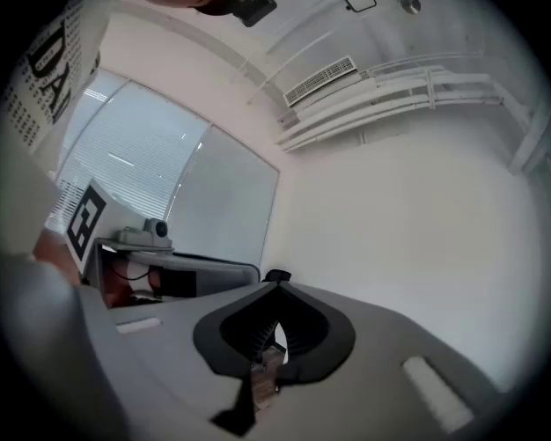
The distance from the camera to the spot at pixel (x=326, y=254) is 155 centimetres.
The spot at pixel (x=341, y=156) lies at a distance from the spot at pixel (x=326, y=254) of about 147 centimetres.
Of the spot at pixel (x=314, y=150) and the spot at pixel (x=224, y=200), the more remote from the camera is the spot at pixel (x=314, y=150).
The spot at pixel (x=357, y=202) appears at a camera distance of 144 centimetres.
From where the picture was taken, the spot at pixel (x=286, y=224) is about 221 centimetres away.
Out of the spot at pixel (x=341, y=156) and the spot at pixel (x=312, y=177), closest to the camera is the spot at pixel (x=341, y=156).
